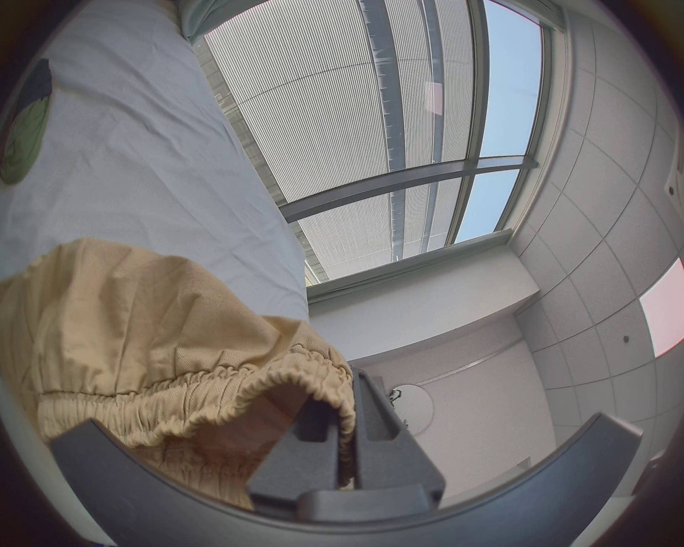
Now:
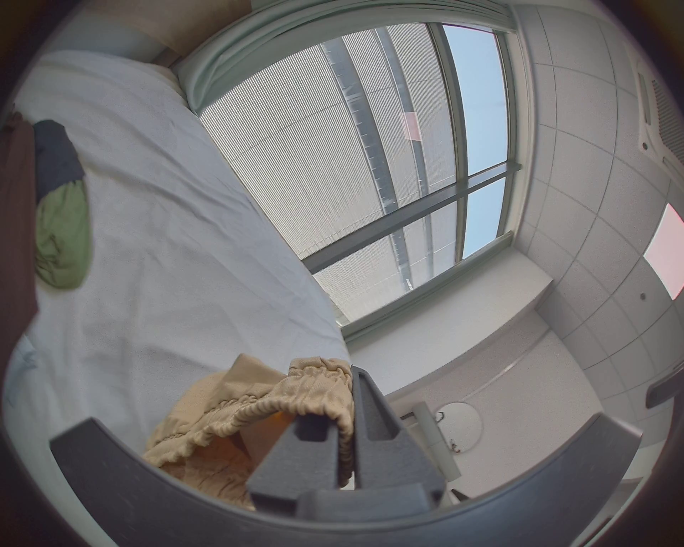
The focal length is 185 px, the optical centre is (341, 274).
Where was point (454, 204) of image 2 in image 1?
[458, 181]
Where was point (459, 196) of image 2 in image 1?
[465, 173]
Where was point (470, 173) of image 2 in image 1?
[483, 155]
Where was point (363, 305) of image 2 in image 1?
[340, 266]
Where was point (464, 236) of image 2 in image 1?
[461, 219]
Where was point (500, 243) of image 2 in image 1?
[496, 238]
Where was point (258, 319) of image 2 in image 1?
[188, 243]
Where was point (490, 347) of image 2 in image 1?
[461, 339]
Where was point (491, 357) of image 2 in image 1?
[459, 349]
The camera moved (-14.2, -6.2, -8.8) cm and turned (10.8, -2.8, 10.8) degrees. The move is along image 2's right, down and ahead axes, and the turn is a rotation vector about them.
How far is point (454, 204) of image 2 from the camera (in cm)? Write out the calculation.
In image 1: (458, 181)
Lens distortion: too large to triangulate
Depth ≈ 159.6 cm
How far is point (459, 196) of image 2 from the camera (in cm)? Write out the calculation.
In image 1: (465, 173)
Lens distortion: too large to triangulate
Depth ≈ 144.1 cm
